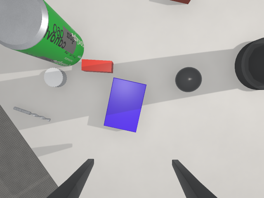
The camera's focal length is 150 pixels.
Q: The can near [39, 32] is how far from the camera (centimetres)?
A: approximately 15.5 cm
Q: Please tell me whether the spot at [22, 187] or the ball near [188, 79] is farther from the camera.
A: the spot at [22, 187]
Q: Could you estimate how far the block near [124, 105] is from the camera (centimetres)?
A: approximately 24.8 cm
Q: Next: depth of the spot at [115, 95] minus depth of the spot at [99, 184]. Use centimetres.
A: approximately -4.4 cm
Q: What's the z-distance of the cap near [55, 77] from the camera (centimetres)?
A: approximately 26.3 cm
